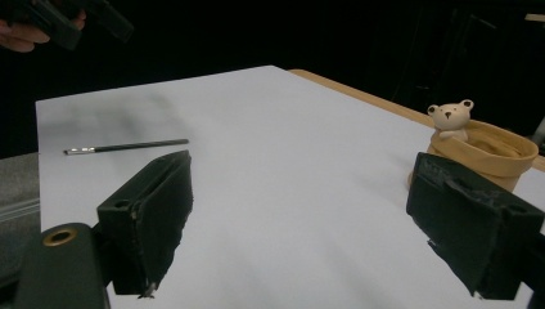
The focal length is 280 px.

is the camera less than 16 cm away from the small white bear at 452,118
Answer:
No.
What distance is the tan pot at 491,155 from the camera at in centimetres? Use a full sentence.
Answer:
The tan pot at 491,155 has a depth from the camera of 22.6 cm.
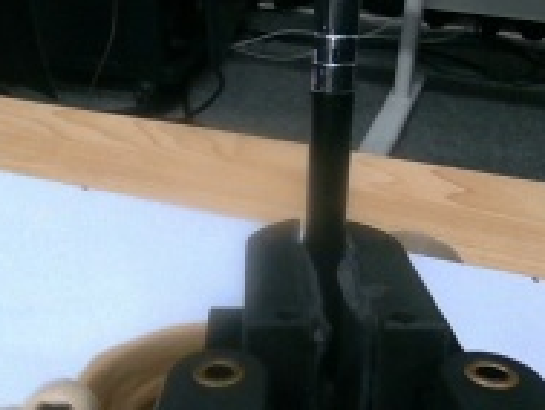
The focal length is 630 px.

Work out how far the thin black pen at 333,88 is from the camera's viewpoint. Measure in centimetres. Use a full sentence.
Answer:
The camera is separated from the thin black pen at 333,88 by 9.4 cm.
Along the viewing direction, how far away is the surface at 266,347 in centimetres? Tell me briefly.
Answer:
The scene depth at the surface at 266,347 is 7.7 cm.
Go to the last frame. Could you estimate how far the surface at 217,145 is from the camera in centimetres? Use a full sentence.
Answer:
The image puts the surface at 217,145 at a depth of 36.6 cm.
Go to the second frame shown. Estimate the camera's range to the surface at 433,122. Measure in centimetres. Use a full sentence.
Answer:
From the lens, the surface at 433,122 is about 163.9 cm away.
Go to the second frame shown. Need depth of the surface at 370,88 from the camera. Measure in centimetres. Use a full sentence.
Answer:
By my estimate, the surface at 370,88 is 177.6 cm from the camera.
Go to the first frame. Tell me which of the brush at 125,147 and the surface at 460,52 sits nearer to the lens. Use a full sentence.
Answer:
When the brush at 125,147 and the surface at 460,52 are compared by distance to the camera, the closer is the brush at 125,147.
